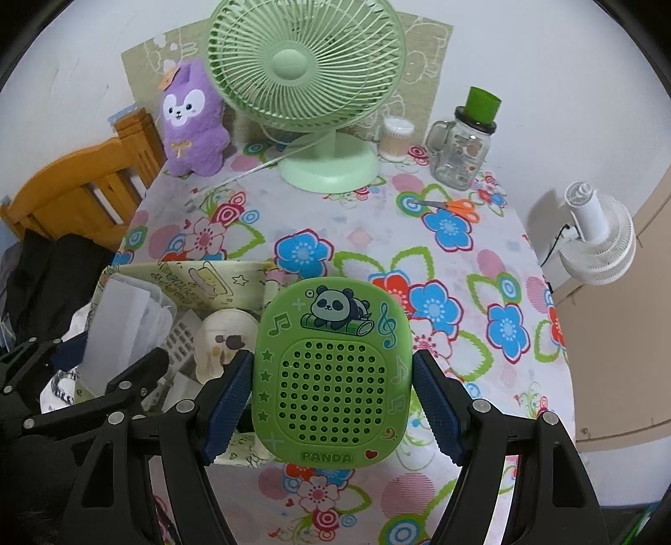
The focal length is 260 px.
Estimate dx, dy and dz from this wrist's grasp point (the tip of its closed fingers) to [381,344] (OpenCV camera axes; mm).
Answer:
(21, -10, -15)

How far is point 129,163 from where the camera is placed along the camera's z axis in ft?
1.271

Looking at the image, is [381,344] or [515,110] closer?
[381,344]

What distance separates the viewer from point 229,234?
33.0cm

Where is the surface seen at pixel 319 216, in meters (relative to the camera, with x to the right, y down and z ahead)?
(-0.019, -0.100, 0.354)

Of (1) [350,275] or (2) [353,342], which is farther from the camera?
(1) [350,275]

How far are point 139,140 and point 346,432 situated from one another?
0.584m

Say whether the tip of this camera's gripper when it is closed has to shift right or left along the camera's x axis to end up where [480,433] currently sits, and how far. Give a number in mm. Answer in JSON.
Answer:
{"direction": "right", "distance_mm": 43}

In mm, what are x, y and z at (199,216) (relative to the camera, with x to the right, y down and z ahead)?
(-205, -108, 349)

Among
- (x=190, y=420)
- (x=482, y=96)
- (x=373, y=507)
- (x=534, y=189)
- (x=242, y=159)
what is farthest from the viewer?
(x=534, y=189)

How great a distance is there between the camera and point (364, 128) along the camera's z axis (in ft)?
1.453

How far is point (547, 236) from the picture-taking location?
28.24 inches

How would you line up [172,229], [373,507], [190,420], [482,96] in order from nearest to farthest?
[190,420]
[373,507]
[482,96]
[172,229]

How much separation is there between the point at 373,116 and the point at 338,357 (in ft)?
1.570

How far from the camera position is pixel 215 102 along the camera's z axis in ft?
1.012

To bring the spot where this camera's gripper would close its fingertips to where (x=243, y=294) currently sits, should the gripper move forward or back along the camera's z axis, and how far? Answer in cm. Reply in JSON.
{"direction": "forward", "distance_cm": 9.9}

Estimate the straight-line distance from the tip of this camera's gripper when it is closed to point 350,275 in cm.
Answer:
18.9

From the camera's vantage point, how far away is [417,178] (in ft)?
1.339

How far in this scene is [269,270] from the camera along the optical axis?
19.8cm

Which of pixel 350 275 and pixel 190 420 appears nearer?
pixel 190 420

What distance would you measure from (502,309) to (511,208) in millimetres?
239

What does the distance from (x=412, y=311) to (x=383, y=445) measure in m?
0.209

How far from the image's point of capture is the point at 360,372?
4.33 inches

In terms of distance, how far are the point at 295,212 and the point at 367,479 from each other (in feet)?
1.136

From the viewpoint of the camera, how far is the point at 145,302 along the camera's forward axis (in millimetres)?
122

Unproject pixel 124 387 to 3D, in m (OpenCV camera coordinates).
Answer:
(-0.101, 0.049, 0.087)

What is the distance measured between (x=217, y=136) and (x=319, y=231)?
0.830ft
